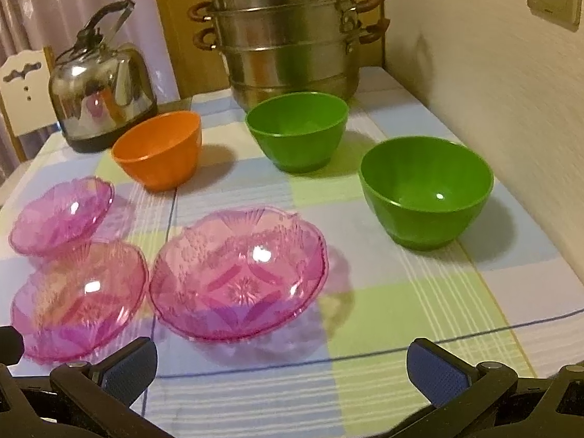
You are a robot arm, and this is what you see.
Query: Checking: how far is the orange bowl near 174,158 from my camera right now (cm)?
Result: 52.1 cm
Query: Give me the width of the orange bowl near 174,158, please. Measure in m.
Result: 0.123 m
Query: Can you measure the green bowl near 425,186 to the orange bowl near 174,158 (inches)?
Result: 13.3 in
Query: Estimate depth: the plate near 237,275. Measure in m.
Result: 0.416 m
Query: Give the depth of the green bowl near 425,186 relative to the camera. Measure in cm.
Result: 44.4 cm
